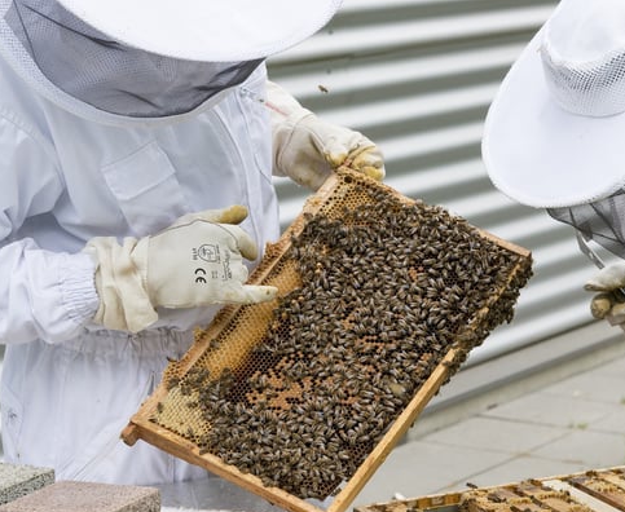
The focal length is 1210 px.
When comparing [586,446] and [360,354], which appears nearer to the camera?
[360,354]

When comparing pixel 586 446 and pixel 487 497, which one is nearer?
pixel 487 497

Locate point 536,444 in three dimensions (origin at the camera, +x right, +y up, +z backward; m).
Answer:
(1.15, -0.97, -6.20)

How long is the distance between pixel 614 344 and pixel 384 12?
2815mm

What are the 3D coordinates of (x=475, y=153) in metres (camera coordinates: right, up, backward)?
(0.92, 0.58, -6.76)

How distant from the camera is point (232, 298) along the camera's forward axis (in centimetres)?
258

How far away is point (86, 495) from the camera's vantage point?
226 centimetres

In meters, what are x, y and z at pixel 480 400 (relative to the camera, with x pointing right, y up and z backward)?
(0.94, -0.80, -6.70)

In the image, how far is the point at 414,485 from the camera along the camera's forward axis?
18.6 ft

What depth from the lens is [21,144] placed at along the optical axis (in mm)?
2495

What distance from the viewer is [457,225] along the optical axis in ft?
9.37

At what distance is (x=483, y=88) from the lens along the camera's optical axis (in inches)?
269

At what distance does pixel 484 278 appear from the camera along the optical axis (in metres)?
2.74

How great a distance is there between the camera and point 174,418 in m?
2.57

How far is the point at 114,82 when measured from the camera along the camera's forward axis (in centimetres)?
232

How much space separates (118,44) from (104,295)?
0.53 metres

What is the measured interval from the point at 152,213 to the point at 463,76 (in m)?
4.27

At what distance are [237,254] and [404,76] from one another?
151 inches

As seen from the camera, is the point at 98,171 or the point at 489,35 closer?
the point at 98,171

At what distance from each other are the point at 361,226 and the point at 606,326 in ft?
16.8

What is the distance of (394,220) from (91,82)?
883 mm
